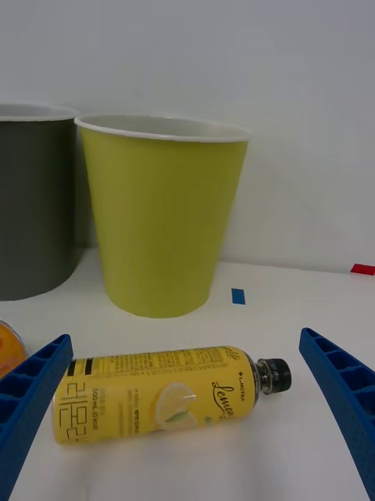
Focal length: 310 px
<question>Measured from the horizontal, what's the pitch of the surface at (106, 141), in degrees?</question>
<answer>82</answer>
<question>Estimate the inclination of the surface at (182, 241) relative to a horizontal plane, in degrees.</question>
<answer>83</answer>
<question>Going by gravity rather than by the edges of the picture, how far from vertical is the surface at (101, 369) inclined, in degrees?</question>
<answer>85</answer>
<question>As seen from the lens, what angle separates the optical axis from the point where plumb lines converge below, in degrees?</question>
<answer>63</answer>
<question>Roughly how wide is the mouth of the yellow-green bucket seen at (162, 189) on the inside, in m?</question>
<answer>0.188</answer>
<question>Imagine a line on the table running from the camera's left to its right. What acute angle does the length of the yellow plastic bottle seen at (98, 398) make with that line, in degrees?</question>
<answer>12</answer>
